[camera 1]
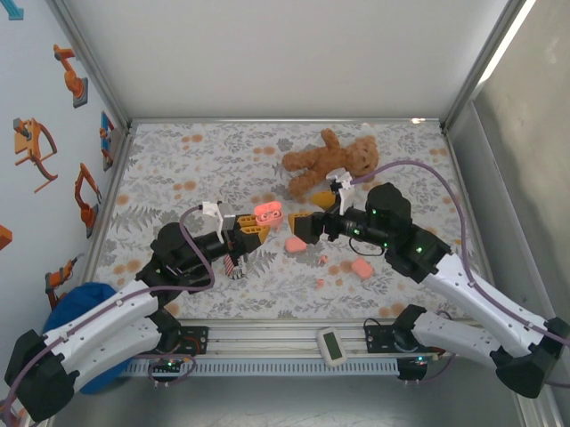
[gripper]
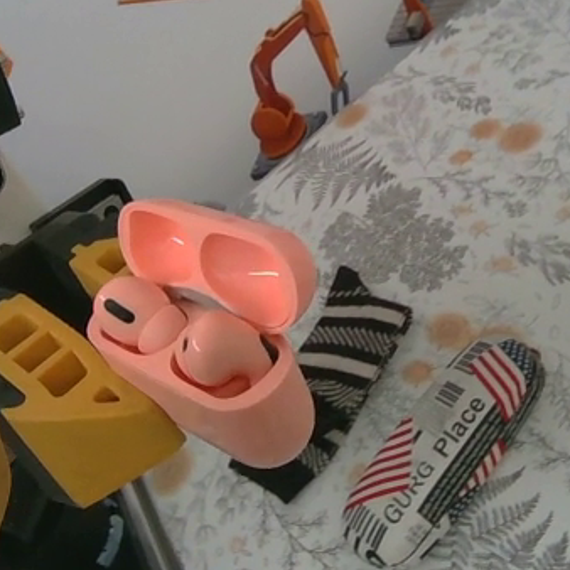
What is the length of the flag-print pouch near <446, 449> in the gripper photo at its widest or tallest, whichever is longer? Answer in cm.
16

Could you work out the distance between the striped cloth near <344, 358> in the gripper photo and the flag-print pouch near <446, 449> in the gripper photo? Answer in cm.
13

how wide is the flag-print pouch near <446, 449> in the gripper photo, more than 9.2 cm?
No

